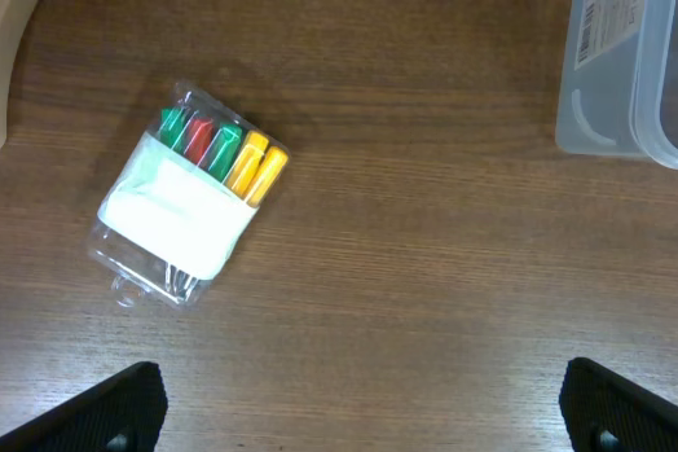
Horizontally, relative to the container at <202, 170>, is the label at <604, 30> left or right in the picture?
Right
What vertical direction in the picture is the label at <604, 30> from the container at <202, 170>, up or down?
Up
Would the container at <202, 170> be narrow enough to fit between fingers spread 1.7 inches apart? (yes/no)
No
